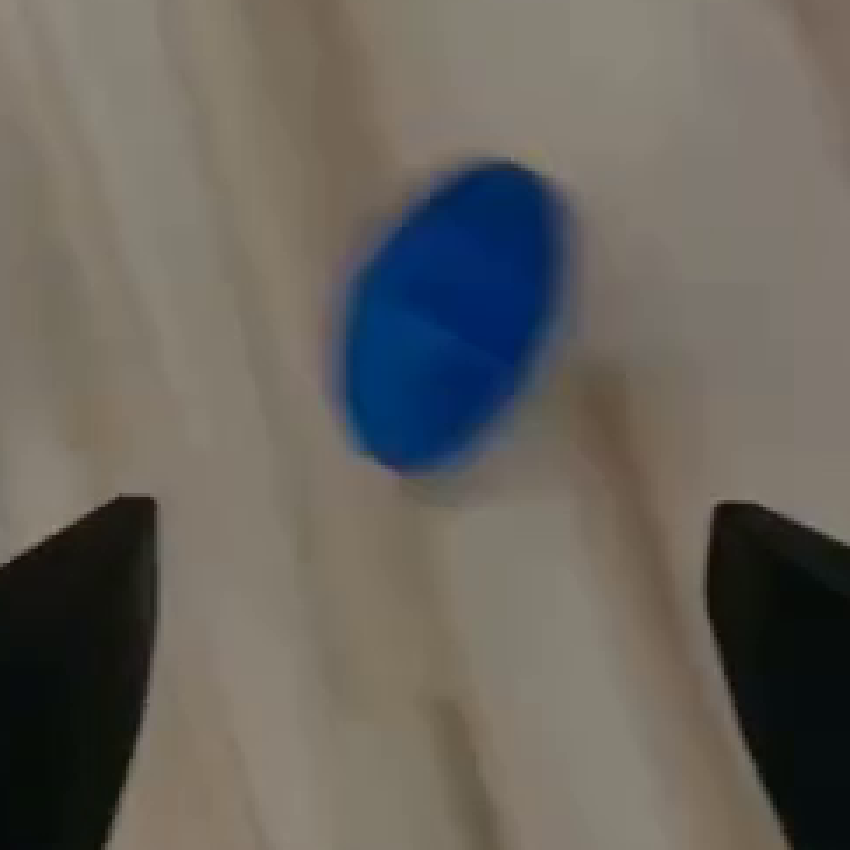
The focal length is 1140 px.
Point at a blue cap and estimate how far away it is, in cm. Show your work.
Pixel: (452, 362)
Edges: (359, 445), (544, 181)
Size in the image = √((544 - 359)² + (445 - 181)²) = 322 px
True size ≈ 6.5 cm
Depth = focal length × true size / size in the image = 1140 × 6.5 / 322 = 23.0 cm
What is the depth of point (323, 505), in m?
0.32
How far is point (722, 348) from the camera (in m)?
0.30
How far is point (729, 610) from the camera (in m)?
0.10
